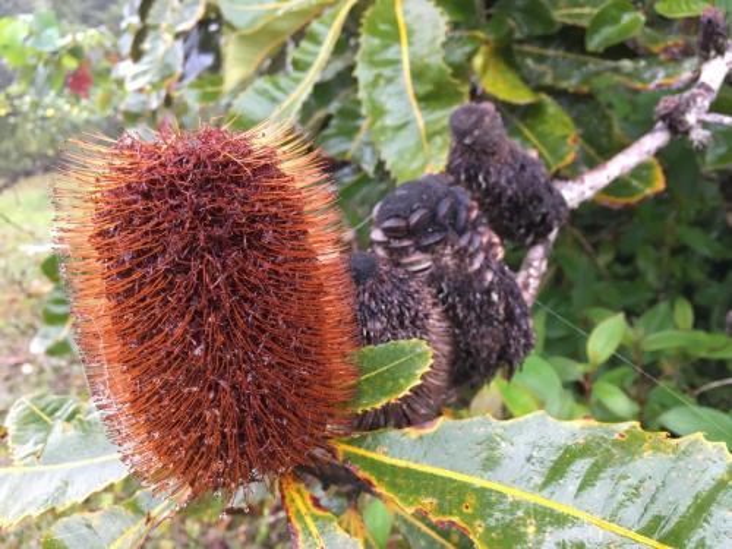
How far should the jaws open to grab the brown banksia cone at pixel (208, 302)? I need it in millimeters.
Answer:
around 96 mm
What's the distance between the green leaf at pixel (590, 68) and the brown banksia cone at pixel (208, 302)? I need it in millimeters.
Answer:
around 310 mm
